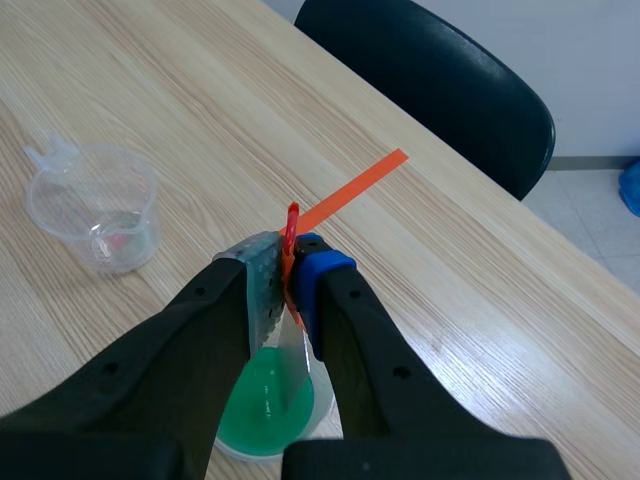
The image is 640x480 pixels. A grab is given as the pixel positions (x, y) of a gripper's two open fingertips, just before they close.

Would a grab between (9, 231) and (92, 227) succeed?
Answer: Yes

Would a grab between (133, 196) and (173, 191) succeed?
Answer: Yes

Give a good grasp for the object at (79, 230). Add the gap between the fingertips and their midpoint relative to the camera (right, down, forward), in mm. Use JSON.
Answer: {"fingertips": [[126, 198], [175, 179]], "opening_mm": 45, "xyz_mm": [-157, -44, 351]}

